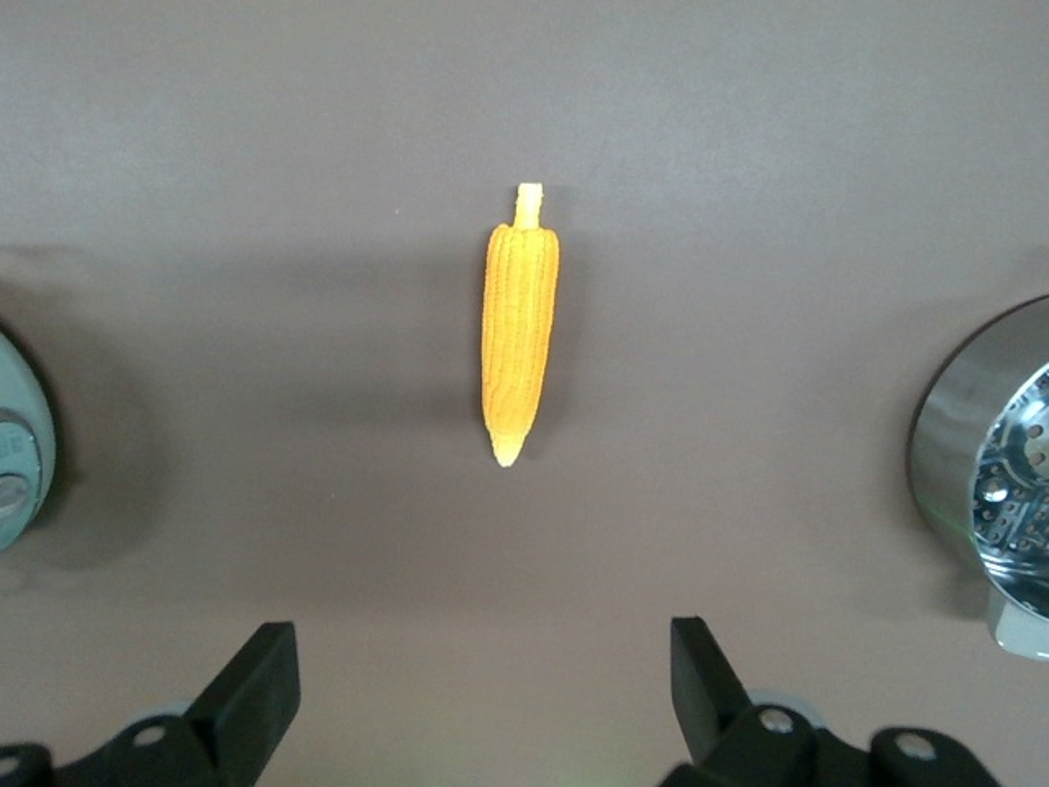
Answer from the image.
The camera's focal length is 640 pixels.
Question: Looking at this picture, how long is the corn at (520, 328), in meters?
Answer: Around 0.211m, longest side.

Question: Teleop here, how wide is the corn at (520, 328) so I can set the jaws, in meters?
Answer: I'd estimate 0.050m.

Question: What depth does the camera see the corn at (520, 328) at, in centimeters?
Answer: I'd say 44.2cm.

